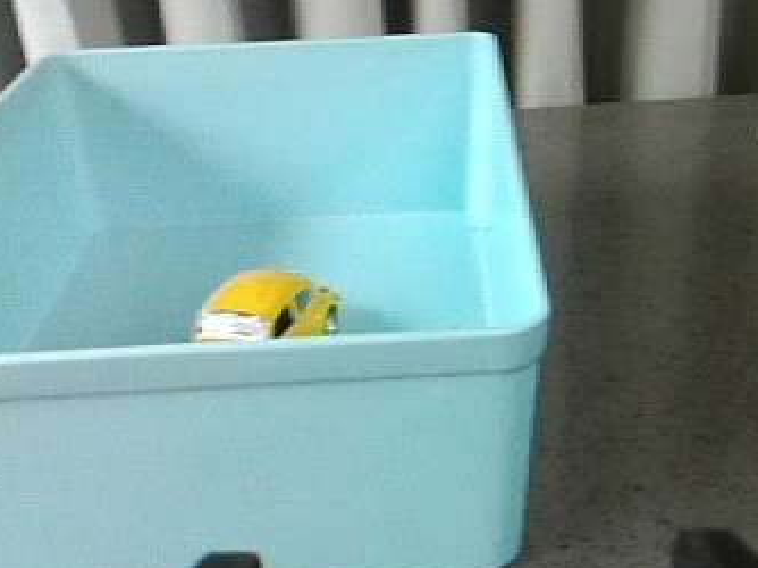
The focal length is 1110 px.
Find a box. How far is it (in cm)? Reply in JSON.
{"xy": [221, 473], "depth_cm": 34.0}
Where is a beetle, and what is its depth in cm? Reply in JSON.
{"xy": [266, 305], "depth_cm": 46.1}
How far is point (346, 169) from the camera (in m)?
0.61
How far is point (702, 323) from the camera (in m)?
0.52
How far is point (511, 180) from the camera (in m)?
0.42
